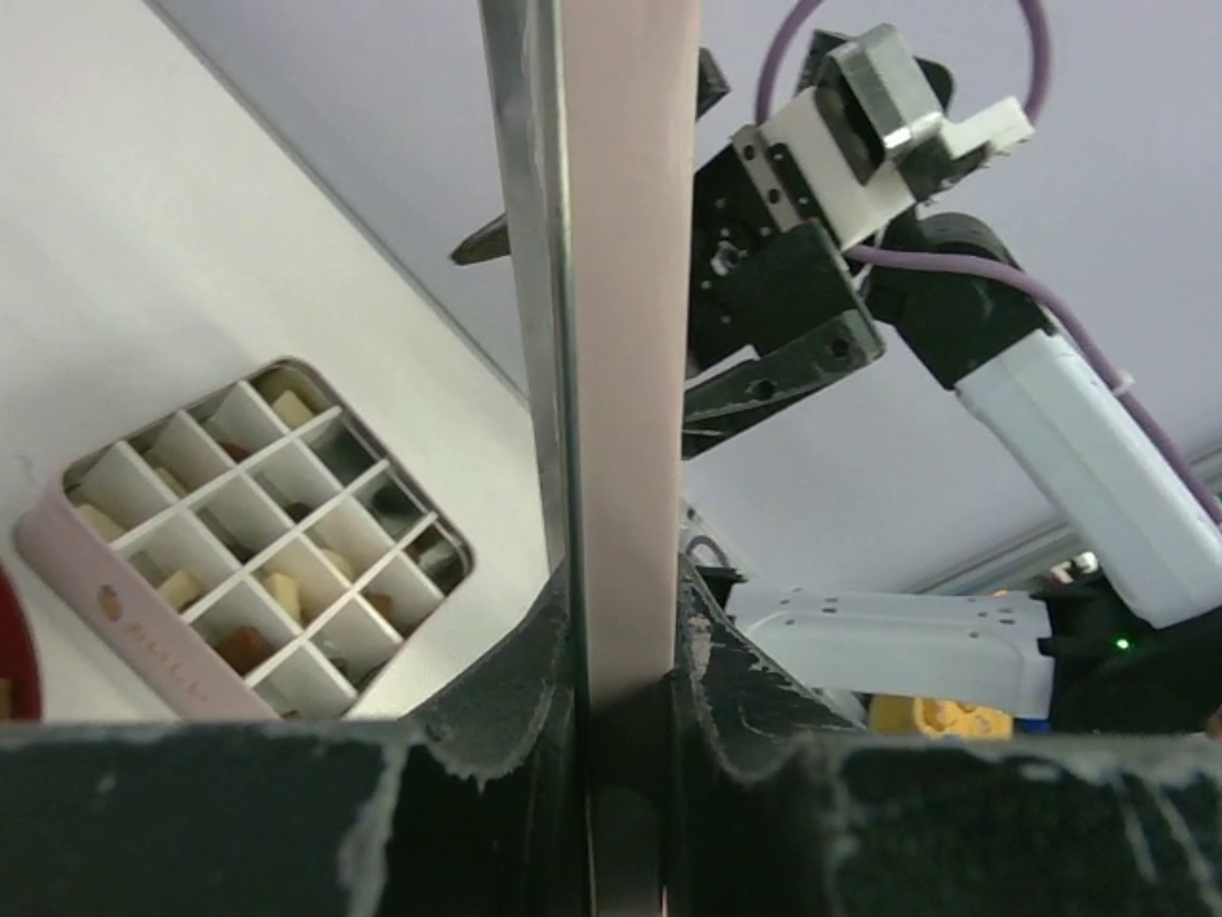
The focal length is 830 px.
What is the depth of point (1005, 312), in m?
0.382
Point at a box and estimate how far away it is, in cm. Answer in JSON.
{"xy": [245, 543], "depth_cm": 45.3}
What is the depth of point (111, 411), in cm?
46.8
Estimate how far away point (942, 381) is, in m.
0.405
